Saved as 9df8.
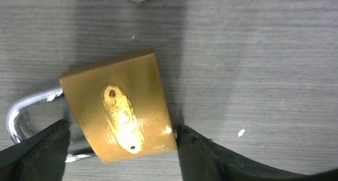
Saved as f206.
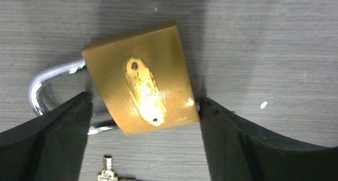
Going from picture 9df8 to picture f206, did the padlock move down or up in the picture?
up
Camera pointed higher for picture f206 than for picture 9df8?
no
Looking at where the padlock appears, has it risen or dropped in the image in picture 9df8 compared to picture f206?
dropped
